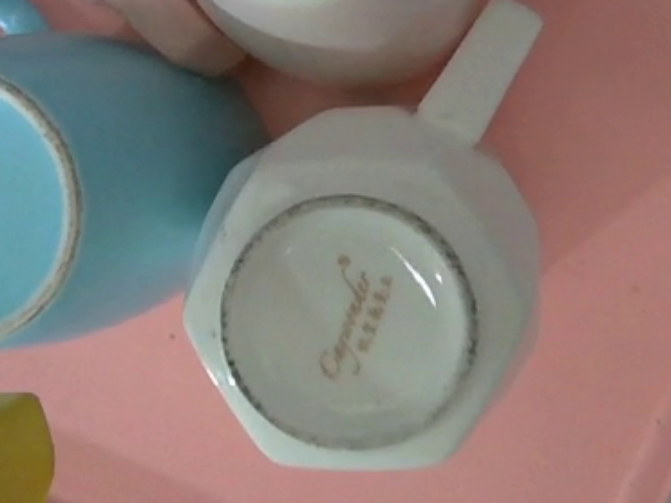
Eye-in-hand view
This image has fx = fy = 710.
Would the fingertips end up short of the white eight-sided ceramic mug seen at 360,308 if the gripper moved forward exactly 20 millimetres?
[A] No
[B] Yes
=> B
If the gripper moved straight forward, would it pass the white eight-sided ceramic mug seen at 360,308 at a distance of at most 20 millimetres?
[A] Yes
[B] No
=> A
